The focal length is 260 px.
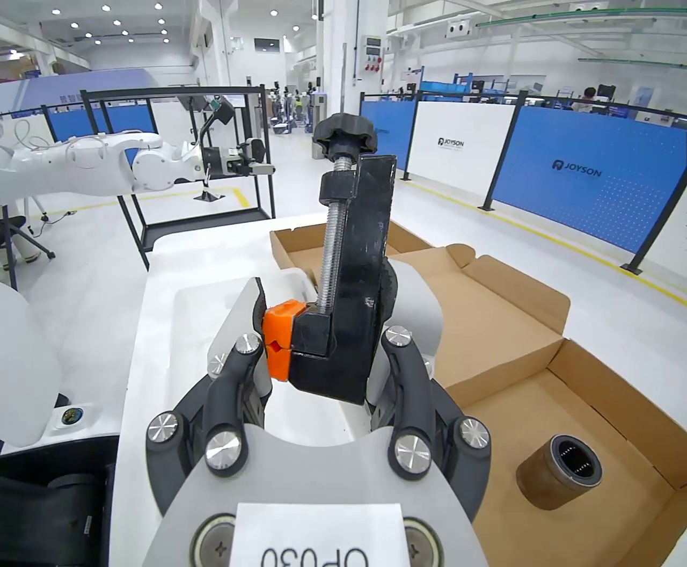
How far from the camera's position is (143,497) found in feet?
0.863

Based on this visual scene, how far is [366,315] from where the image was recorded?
0.342 ft

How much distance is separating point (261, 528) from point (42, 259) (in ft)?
9.922

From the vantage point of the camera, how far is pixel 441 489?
55 mm

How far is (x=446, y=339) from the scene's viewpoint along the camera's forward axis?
358 millimetres

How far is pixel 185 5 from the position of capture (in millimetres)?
4813

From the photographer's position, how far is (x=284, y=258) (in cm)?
54.5

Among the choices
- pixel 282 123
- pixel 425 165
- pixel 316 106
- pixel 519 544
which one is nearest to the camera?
pixel 519 544

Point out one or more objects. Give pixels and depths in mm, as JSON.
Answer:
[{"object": "black screw clamp", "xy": [359, 259], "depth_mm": 107}, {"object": "dark metal sleeve", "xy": [557, 477], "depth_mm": 219}]

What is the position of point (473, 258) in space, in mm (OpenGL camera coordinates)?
(294, 49, -502)

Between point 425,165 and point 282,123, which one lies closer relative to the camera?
point 425,165

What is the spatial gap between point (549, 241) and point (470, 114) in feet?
5.406

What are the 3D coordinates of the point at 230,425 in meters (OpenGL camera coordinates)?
(-0.024, -0.036, -0.067)

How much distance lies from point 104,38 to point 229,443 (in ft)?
26.935

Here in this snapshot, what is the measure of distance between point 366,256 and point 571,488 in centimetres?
30.7

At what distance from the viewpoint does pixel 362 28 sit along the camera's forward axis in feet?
12.699

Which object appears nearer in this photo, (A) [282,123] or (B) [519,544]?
(B) [519,544]

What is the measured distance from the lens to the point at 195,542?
0.159ft
